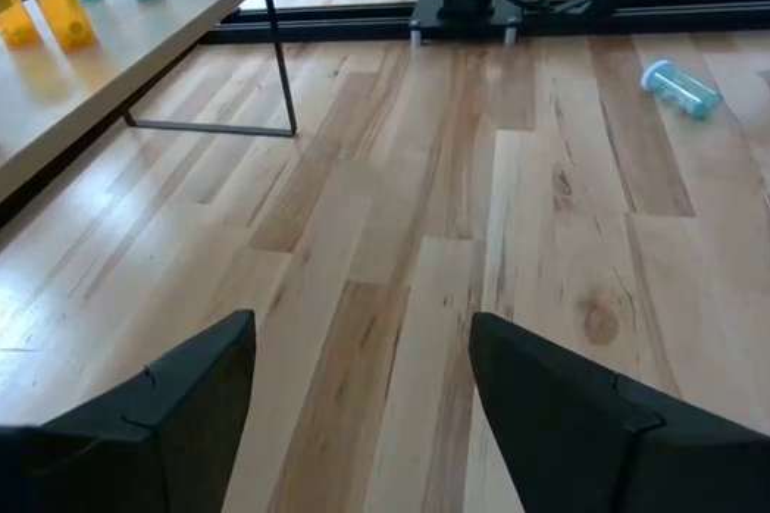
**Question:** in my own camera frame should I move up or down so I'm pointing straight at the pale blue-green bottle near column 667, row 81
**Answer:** Up

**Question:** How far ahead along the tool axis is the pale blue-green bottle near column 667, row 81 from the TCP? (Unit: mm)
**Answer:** 339 mm

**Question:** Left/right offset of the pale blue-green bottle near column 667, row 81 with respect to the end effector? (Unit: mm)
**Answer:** Right by 282 mm

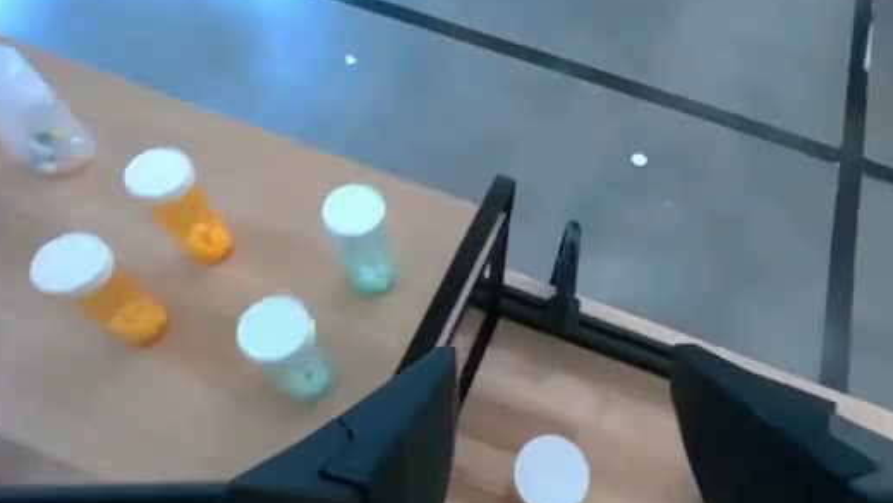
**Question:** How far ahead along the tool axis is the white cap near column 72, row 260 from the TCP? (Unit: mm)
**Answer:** 106 mm

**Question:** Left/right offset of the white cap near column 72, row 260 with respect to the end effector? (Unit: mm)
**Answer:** Left by 184 mm

